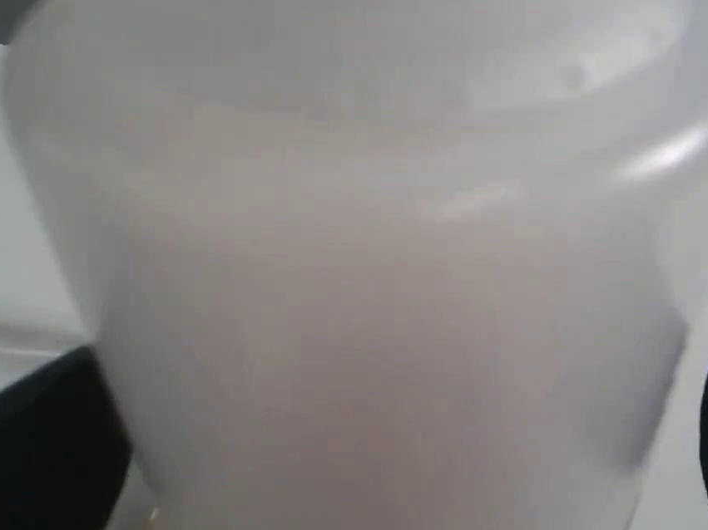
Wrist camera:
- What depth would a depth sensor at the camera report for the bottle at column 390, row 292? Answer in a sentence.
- The z-distance from the camera to the bottle at column 390, row 292 is 23.0 centimeters.
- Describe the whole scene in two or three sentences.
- A cloudy, translucent whitish container fills most of the view, with a faint pinkish tint in its lower part and a bright reflection near its upper right. Black shapes that look like gripper fingers show at the left and right edges. The background is plain and pale grey or white.
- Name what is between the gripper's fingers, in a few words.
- A cloudy, translucent whitish container
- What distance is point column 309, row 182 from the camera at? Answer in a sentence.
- The range from the camera to point column 309, row 182 is 25.8 centimeters.
